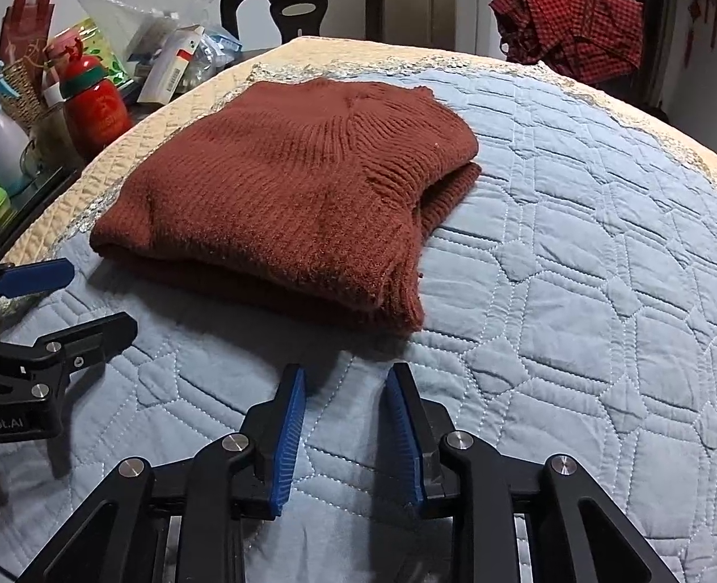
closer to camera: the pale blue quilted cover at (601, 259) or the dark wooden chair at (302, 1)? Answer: The pale blue quilted cover is the nearer one.
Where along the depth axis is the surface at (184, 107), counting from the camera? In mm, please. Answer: That's 357 mm.
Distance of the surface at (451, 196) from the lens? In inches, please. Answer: That's 6.8 in.
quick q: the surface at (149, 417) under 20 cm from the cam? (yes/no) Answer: Yes.
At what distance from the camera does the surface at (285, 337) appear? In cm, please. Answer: Approximately 13.9 cm.
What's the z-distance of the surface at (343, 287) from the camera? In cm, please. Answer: Estimated at 10.7 cm.
